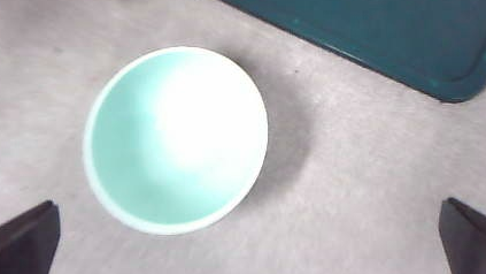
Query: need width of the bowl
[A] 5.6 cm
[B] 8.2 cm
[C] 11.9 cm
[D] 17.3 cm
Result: [C]
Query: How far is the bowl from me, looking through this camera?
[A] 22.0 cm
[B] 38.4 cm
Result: [B]
